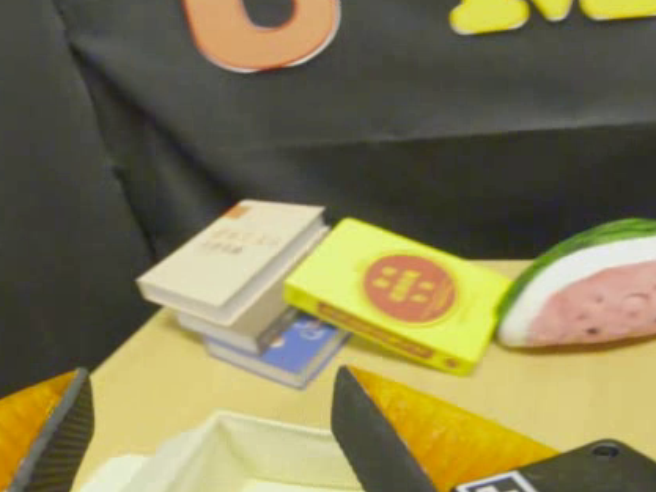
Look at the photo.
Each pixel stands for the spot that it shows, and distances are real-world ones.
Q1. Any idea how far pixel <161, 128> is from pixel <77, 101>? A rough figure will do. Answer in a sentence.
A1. The real-world distance between pixel <161, 128> and pixel <77, 101> is approximately 8 in.

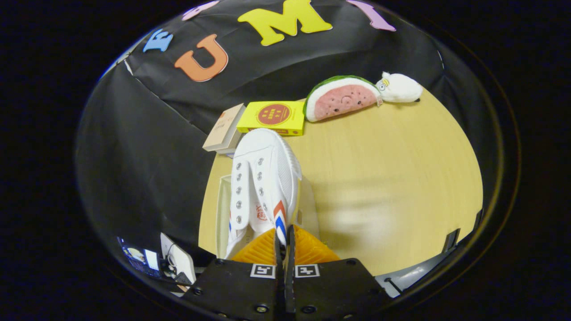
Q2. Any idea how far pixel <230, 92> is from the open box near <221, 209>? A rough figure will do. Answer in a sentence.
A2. The real-world distance between pixel <230, 92> and the open box near <221, 209> is approximately 30 in.

